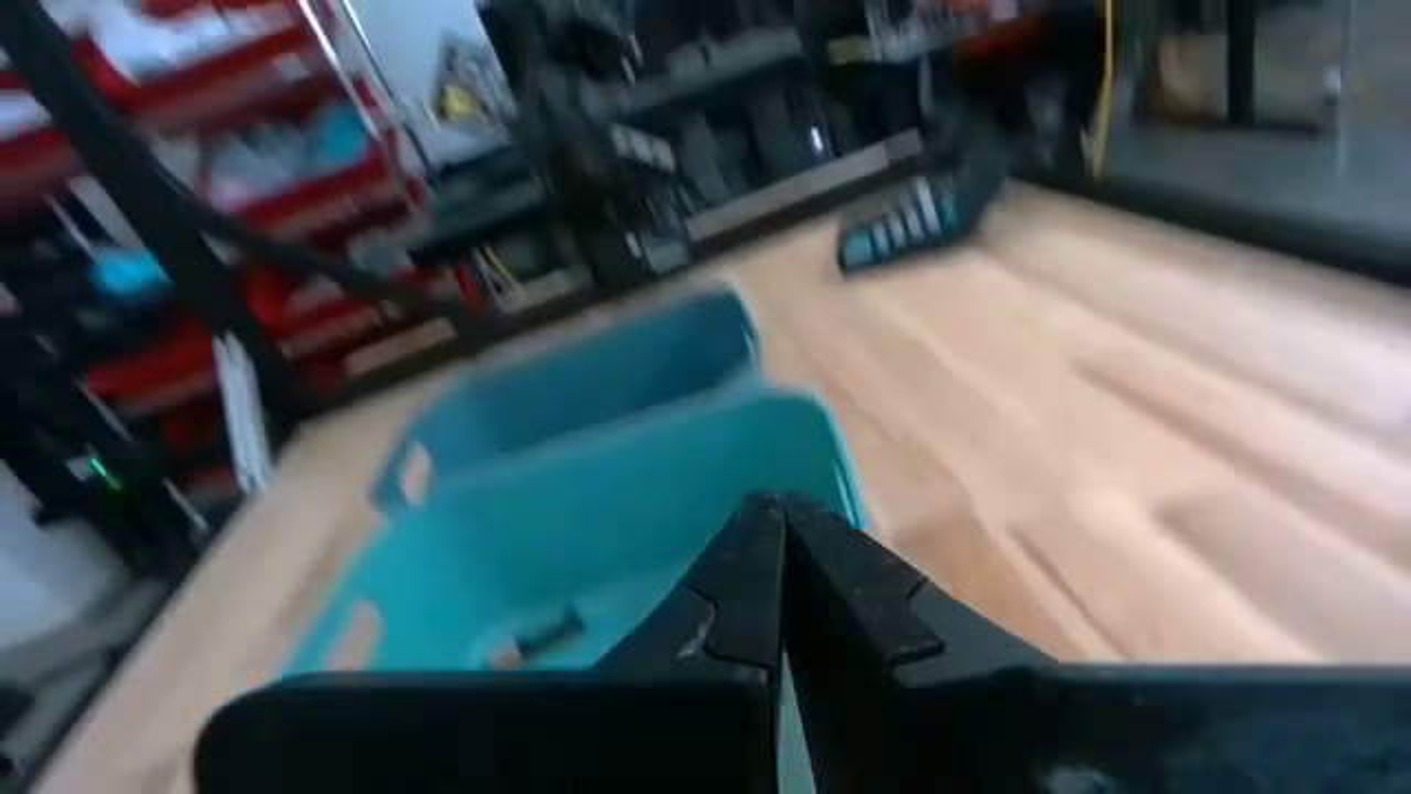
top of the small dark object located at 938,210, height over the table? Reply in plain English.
It reaches 4.7 cm.
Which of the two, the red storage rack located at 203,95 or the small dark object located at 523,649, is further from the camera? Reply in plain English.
The red storage rack is the more distant one.
